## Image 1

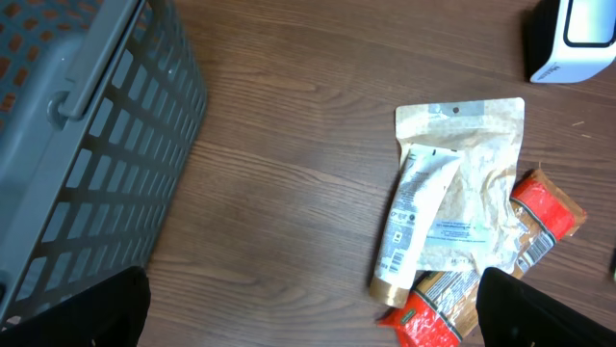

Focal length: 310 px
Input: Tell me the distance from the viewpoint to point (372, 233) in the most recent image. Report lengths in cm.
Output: I'd say 43.4 cm.
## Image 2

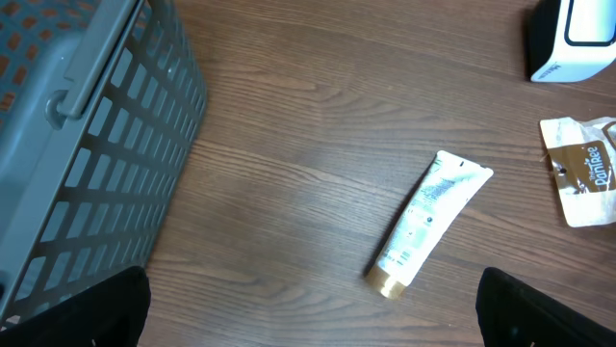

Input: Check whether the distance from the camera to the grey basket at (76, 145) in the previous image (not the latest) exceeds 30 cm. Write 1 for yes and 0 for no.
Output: 0
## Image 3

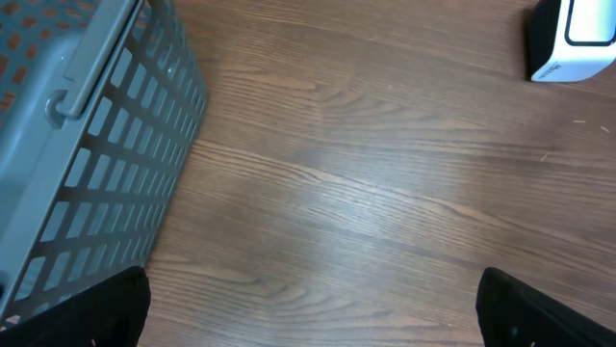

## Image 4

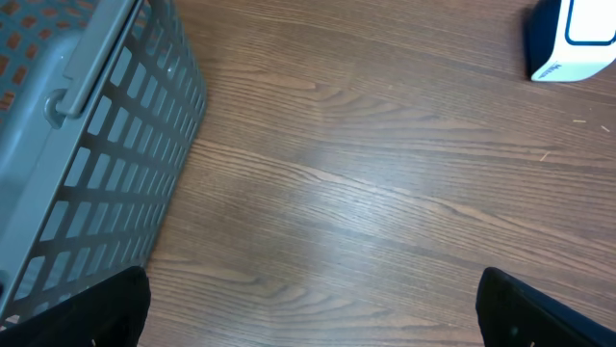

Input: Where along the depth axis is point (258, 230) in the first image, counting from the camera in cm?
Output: Somewhere near 43.0 cm.
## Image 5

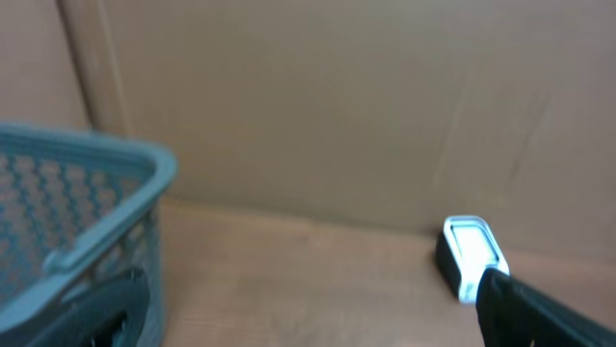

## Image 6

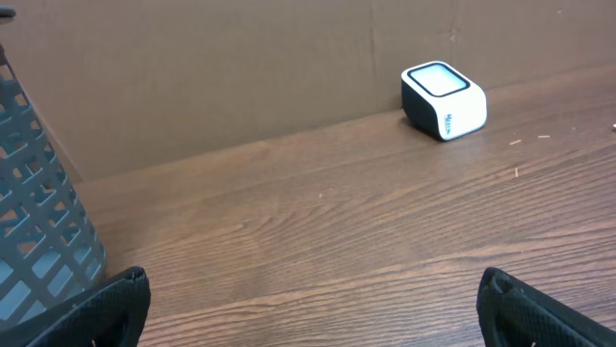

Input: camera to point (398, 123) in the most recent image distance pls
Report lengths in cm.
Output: Approximately 56.8 cm.
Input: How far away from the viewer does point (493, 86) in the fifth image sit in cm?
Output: Somewhere near 52.2 cm.
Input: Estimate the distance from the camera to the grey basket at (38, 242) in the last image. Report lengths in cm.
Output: Roughly 25.9 cm.
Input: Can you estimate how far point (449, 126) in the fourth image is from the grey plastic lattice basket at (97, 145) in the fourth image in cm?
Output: Close to 43.0 cm.
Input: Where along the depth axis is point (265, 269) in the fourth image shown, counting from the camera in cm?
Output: Maybe 42.4 cm.
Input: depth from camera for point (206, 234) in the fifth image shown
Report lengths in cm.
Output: 63.8 cm from the camera.
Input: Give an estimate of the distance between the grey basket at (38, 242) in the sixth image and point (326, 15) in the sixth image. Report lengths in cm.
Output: Roughly 50.4 cm.
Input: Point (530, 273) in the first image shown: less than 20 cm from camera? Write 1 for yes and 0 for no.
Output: 0
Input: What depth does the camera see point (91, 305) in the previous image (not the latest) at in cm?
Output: About 7.0 cm from the camera.
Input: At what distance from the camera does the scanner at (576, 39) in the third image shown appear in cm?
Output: Approximately 40.8 cm.
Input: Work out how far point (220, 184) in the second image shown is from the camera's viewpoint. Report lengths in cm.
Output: That's 43.9 cm.
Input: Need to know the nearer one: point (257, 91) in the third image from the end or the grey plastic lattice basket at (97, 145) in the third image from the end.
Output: the grey plastic lattice basket at (97, 145) in the third image from the end
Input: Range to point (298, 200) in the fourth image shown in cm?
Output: Close to 43.7 cm.
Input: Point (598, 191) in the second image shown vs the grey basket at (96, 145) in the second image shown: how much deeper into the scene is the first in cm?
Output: It's 23.1 cm deeper.
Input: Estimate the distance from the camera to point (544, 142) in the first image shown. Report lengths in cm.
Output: It's about 46.1 cm away.
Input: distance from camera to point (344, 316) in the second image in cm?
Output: 41.7 cm from the camera.
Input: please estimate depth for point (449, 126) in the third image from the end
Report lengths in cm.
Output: Roughly 45.6 cm from the viewpoint.
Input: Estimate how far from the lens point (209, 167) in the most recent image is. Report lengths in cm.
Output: It's roughly 57.5 cm from the lens.
